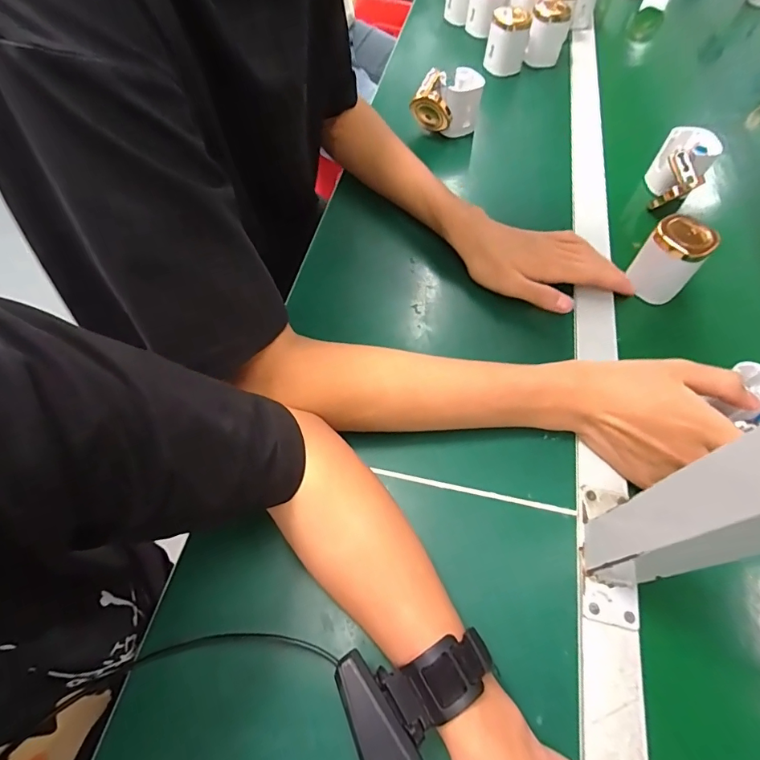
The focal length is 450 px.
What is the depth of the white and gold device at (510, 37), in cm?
71.4
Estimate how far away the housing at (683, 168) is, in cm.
55.2
